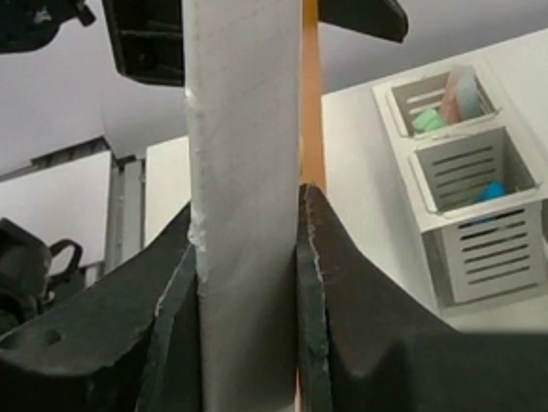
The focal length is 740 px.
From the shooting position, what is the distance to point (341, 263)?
3.98 inches

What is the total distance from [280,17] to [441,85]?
0.584 metres

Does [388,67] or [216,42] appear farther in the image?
[388,67]

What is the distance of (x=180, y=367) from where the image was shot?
0.282 ft

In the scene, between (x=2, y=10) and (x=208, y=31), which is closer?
(x=208, y=31)

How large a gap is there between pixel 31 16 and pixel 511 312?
1.426ft

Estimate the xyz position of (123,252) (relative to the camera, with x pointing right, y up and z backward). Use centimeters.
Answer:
(-16.0, -4.7, -80.5)

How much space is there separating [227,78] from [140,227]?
74.6cm

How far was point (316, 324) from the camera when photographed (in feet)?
0.272

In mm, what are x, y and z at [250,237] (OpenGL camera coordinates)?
(-3, -4, -110)

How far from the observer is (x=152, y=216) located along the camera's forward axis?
0.826 meters

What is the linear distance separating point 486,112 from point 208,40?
564mm

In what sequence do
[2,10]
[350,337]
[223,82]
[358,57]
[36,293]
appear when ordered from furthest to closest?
[358,57]
[36,293]
[2,10]
[223,82]
[350,337]

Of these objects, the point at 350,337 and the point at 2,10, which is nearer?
the point at 350,337

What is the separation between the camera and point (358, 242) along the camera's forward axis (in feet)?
2.354

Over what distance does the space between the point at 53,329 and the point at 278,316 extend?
49 millimetres

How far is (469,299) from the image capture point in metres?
0.607

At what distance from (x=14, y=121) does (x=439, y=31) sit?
536mm

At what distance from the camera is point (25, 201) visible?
903 mm

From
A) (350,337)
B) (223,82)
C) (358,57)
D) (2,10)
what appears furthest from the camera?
(358,57)

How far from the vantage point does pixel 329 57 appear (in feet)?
2.944

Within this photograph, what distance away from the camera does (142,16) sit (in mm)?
334

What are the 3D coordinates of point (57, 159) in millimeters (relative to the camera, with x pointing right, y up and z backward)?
(-275, 60, -951)
